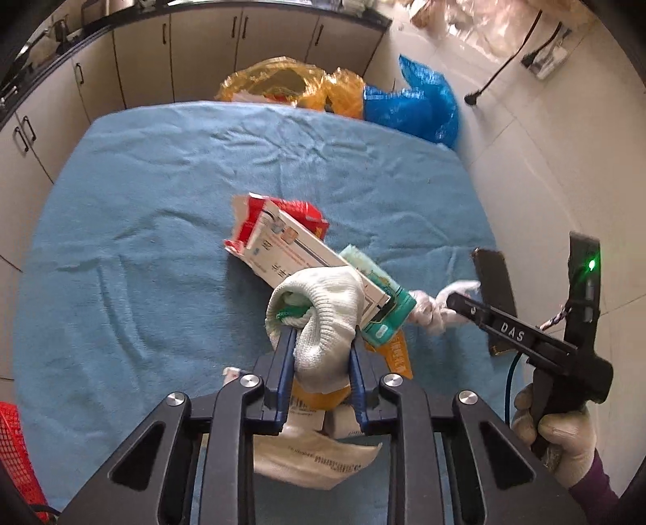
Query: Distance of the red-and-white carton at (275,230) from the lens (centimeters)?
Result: 18.7 cm
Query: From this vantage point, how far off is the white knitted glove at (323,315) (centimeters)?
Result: 10.1 cm
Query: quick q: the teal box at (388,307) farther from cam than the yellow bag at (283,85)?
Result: No
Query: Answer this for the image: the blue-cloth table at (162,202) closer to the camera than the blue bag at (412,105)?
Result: Yes
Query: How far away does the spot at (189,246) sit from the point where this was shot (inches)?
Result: 8.3 in
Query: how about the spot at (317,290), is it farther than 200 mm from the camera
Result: No
